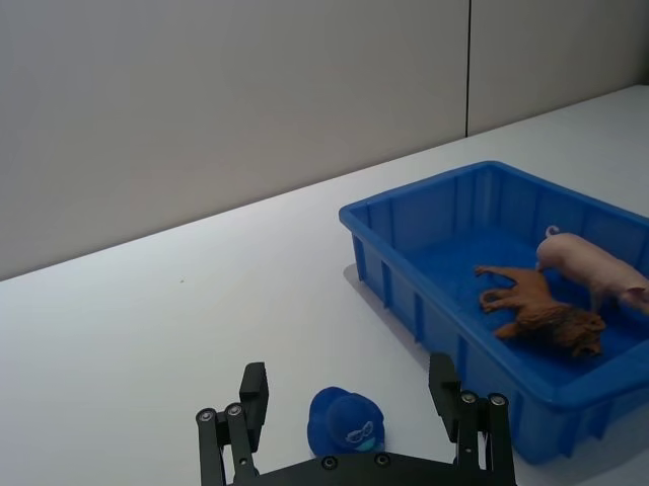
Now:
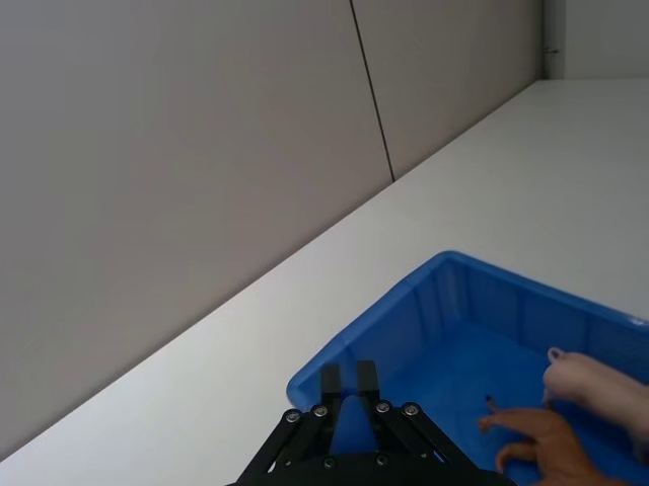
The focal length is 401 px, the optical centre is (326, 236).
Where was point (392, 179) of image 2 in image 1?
[465, 135]
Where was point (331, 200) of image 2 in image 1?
[406, 135]
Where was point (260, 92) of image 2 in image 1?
[372, 21]
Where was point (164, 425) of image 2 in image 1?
[235, 246]
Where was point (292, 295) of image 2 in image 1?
[354, 193]
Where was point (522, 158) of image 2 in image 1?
[592, 138]
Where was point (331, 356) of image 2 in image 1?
[377, 199]
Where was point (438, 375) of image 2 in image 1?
[456, 252]
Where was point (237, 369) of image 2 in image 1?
[298, 227]
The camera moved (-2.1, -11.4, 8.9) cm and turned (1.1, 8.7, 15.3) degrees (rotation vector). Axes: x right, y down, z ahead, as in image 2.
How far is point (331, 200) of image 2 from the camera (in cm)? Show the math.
In image 1: (406, 135)
Lens distortion: small
Corrected for the turn = (406, 135) rotated by (-1.1, -8.7, -15.3) degrees = (317, 135)
Shift in y = 135 − 200 = -65 px
Pixels from centre = 135 − 236 = -101 px
Depth = (focal length × move down − pixels from centre × move ahead) ÷ shift = (401 × (-11.4) − (-101) × 8.9) ÷ (-65) = (-4571.4 − (-898.9)) ÷ (-65) = -3672.5 ÷ (-65) = 56.5 cm
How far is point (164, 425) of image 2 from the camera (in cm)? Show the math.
In image 1: (235, 246)
Lens distortion: small
Corrected for the turn = (235, 246) rotated by (-1.1, -8.7, -15.3) degrees = (176, 287)
Shift in y = 287 − 425 = -138 px
Pixels from centre = 287 − 236 = 51 px
Depth = (focal length × move down − pixels from centre × move ahead) ÷ shift = (401 × (-11.4) − 51 × 8.9) ÷ (-138) = (-4571.4 − 453.9) ÷ (-138) = -5025.3 ÷ (-138) = 36.4 cm
